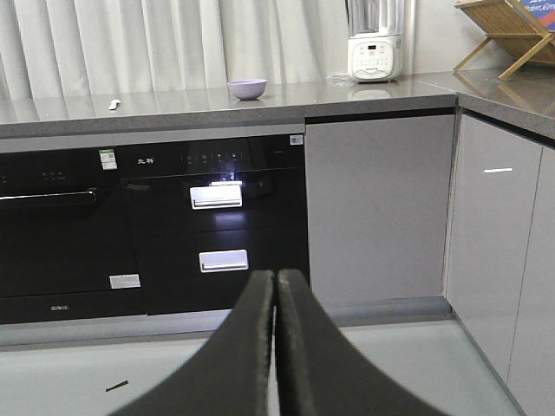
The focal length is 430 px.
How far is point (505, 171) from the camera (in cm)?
105.3
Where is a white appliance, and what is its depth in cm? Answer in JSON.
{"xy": [375, 57], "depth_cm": 157.9}
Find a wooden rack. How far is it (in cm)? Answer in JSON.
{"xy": [512, 29], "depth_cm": 149.7}
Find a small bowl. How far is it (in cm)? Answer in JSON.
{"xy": [248, 87], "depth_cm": 138.5}
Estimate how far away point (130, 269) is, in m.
1.48
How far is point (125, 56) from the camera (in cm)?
181.9
